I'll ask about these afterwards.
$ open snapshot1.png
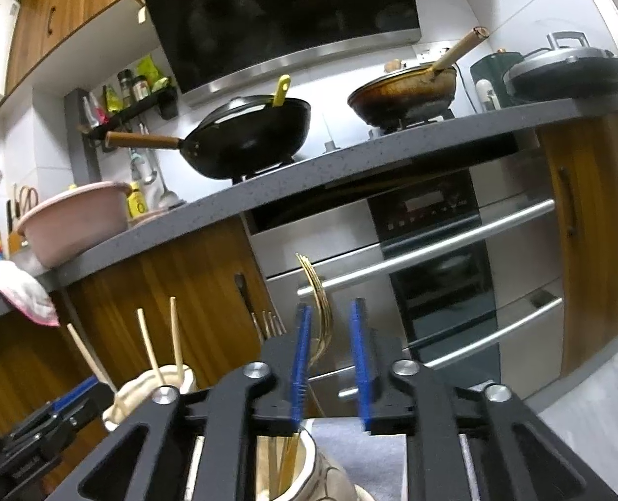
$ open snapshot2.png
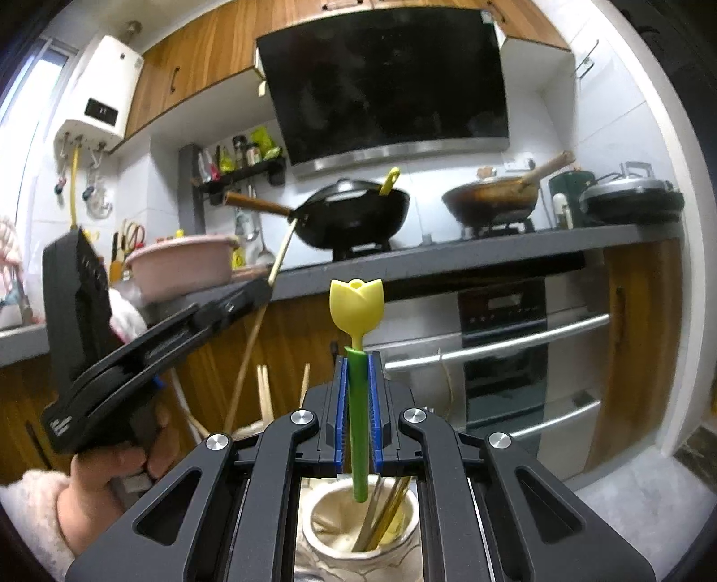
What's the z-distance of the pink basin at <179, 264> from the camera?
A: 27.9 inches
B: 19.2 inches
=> B: 19.2 inches
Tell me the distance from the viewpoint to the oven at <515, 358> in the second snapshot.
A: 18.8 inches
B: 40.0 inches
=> A: 18.8 inches
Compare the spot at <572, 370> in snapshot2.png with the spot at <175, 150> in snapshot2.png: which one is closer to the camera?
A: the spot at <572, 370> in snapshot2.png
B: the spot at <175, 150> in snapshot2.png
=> A: the spot at <572, 370> in snapshot2.png
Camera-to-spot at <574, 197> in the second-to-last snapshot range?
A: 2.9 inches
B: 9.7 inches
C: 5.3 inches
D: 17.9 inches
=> D: 17.9 inches
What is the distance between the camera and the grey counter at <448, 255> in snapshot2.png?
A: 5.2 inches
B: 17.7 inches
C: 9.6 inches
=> B: 17.7 inches
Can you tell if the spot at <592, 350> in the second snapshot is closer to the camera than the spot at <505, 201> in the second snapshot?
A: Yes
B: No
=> A: Yes
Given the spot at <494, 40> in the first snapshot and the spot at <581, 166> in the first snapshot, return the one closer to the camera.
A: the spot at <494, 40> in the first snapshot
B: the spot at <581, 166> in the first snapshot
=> B: the spot at <581, 166> in the first snapshot
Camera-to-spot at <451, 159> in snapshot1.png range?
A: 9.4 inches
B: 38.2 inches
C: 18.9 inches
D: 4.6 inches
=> C: 18.9 inches
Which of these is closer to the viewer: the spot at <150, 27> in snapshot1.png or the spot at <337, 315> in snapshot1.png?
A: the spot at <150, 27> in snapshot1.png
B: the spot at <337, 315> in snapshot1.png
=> B: the spot at <337, 315> in snapshot1.png
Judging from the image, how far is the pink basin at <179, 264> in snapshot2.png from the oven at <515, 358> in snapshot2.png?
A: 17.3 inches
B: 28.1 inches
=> B: 28.1 inches
